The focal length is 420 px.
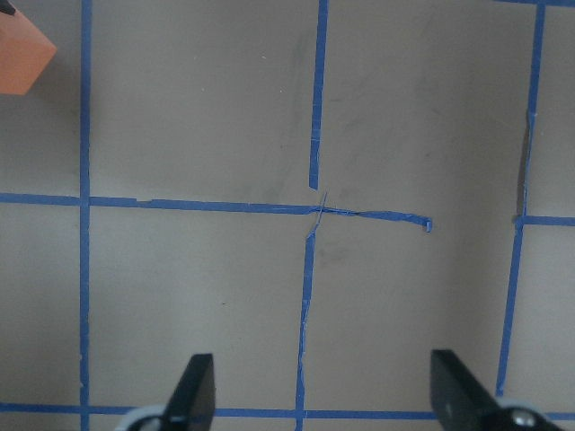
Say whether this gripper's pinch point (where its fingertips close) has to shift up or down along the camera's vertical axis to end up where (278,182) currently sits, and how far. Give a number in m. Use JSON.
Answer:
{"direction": "up", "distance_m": 0.095}

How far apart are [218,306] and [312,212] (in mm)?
149

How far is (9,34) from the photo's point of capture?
36.0 centimetres

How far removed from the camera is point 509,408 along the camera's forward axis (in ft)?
0.360

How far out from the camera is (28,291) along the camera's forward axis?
456 millimetres

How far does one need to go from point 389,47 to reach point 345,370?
0.365m

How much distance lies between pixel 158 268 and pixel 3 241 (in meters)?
0.168

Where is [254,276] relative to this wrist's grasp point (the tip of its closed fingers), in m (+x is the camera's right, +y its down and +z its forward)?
(-0.050, 0.009, 0.307)

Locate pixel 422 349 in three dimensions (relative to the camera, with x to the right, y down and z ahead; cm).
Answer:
(15.7, 15.6, 48.8)

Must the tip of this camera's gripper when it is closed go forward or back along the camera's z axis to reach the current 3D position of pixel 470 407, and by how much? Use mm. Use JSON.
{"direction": "back", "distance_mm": 45}

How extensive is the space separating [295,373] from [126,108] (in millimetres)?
349

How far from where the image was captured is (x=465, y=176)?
0.465 meters

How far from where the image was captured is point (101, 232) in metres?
0.452

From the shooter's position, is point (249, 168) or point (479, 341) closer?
point (249, 168)

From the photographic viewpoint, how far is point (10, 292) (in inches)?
17.91

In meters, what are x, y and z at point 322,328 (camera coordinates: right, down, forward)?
(0.038, 0.128, 0.479)

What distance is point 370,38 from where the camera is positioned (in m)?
0.442

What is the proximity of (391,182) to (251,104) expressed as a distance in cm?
17.5

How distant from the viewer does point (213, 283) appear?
46.6 cm

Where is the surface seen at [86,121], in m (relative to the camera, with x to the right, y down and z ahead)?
(-0.212, -0.100, 0.437)

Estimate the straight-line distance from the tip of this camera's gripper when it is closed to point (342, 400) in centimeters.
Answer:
37.0

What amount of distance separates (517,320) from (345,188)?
0.260 metres

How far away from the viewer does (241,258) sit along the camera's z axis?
18.26 inches

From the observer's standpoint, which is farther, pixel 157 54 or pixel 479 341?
pixel 479 341

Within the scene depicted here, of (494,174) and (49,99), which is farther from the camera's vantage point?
(494,174)
